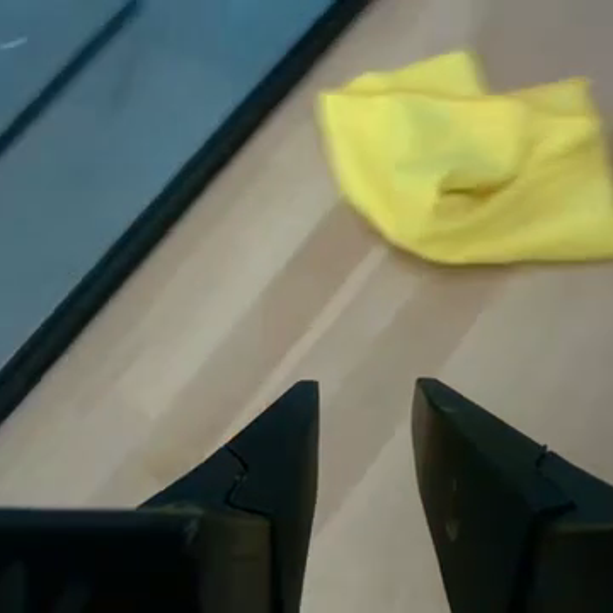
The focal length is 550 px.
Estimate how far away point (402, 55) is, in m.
0.478
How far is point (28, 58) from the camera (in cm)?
180.4
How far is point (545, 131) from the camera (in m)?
0.408
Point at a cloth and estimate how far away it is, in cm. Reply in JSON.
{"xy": [475, 157], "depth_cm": 40.1}
